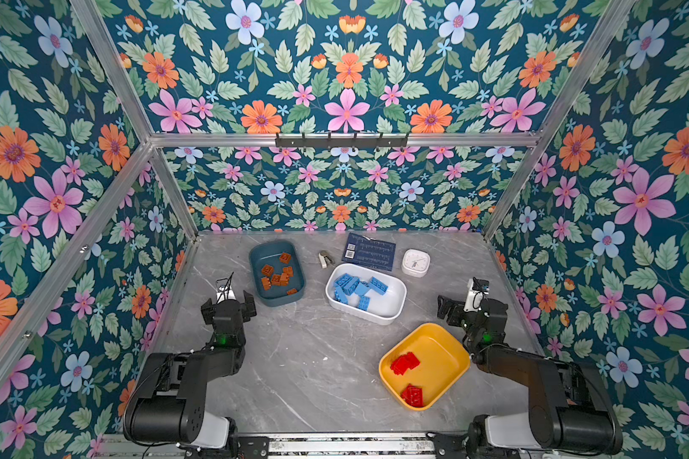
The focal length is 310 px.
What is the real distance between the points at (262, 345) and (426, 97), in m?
0.855
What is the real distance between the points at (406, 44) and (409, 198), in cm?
50.1
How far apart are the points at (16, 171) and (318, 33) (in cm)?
68.9
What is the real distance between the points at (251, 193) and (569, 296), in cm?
104.2
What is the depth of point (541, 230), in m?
0.970
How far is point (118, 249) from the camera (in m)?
0.847
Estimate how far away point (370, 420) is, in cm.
80.3
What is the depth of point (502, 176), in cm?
105.9
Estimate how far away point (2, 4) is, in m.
0.545
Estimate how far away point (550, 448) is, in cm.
44.1
